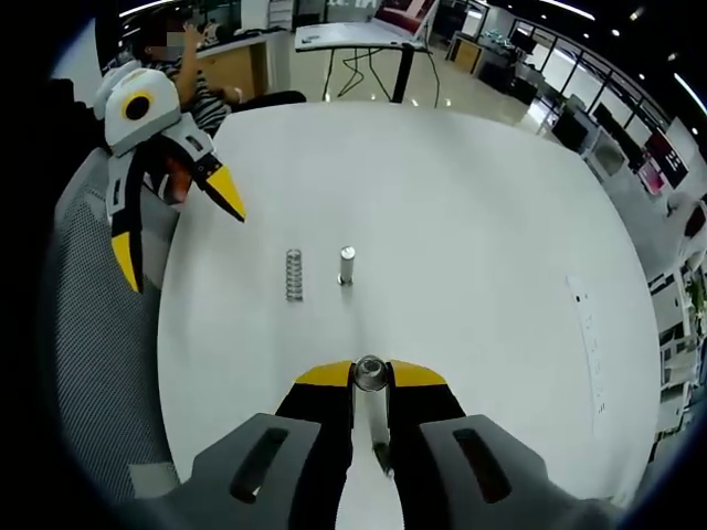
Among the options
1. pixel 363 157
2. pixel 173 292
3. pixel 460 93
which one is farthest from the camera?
pixel 460 93

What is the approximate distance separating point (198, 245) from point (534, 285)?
43.8 centimetres

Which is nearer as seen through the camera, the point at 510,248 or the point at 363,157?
the point at 510,248

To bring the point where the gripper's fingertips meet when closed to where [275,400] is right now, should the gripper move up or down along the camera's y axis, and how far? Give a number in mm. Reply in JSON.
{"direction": "down", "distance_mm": 64}

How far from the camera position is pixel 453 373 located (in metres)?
0.199

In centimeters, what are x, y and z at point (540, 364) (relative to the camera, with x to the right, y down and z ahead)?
(22.1, 12.9, 20.6)

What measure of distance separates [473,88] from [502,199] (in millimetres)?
3838

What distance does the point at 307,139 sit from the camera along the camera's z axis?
1.108ft

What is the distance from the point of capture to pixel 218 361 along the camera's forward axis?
7.08 inches

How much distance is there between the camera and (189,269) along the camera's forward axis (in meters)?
0.218

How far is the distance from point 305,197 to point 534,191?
1.378ft

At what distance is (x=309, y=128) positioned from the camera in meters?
0.355

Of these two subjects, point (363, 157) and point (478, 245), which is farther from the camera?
point (363, 157)

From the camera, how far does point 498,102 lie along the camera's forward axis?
8.628 ft

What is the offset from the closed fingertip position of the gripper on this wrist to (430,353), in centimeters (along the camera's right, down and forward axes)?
(6.2, 2.9, 8.2)

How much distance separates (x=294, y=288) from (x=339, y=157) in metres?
0.209

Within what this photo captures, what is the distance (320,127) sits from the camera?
358 mm

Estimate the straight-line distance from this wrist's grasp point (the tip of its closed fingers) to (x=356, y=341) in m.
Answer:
0.083

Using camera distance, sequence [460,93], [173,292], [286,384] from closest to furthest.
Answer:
[286,384] < [173,292] < [460,93]

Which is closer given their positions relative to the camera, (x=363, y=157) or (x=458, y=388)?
(x=458, y=388)

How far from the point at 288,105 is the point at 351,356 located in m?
0.478

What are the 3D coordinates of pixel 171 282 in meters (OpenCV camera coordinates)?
(-0.225, 0.026, 0.208)

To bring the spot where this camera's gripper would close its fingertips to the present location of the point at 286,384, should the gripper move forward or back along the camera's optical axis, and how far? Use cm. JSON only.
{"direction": "forward", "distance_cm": 5.6}

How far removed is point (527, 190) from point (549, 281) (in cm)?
19.1

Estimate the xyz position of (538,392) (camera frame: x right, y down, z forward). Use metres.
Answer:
(0.213, 0.160, 0.188)

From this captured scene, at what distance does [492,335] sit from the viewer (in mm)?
221

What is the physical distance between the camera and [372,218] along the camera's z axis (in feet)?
0.902
